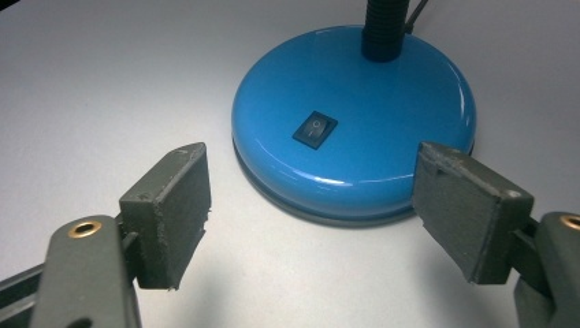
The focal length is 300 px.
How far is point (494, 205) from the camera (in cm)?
6.8
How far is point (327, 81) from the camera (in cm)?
17.6
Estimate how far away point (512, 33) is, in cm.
21.8
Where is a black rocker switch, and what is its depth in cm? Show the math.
Pixel: (315, 130)
Endpoints: (304, 121), (326, 138)
Apparent size = √((326 − 304)² + (138 − 121)²) = 28 px
Real size ≈ 1.5 cm
Distance = focal length × real size ÷ apparent size = 300 × 1.5 ÷ 28 = 16.1 cm
